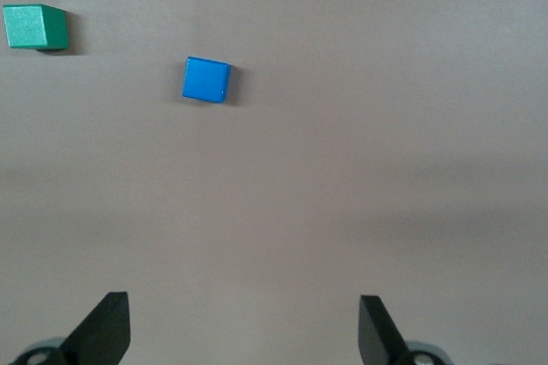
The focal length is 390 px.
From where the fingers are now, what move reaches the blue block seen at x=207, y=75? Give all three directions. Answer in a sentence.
Move 0.067 meters to the left, 0.128 meters up and 0.327 meters forward.

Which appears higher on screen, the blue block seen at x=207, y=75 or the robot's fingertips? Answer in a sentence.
The blue block seen at x=207, y=75 is higher in the image.

